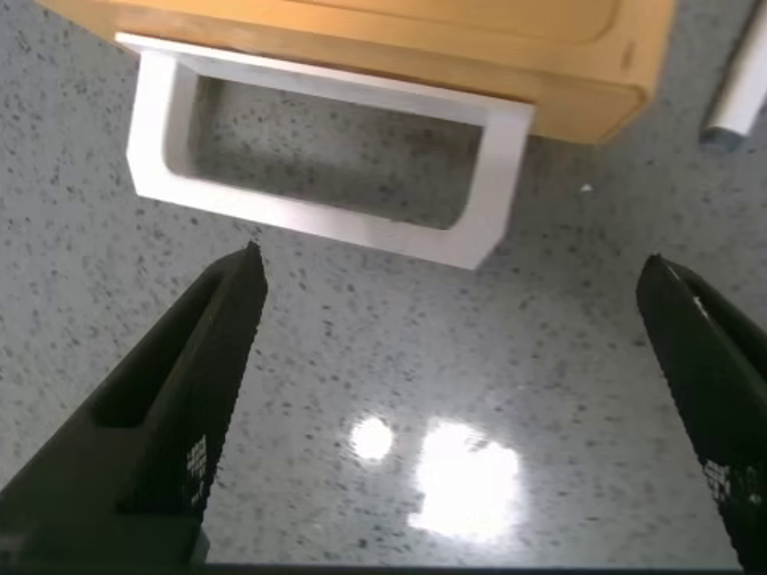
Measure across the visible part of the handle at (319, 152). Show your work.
Real size ≈ 14.5 cm
Edges: (132, 118), (514, 189)
Size in the image = √((514 − 132)² + (189 − 118)²) = 389 px
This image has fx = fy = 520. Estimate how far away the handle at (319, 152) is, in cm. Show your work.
Distance = focal length × real size / size in the image = 520 × 14.5 / 389 = 19.4 cm
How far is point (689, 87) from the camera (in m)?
0.21
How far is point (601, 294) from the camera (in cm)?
21.6
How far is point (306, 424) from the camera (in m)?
0.24
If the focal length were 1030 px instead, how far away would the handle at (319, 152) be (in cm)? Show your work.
Distance = focal length × real size / size in the image = 1030 × 14.5 / 389 = 38.4 cm
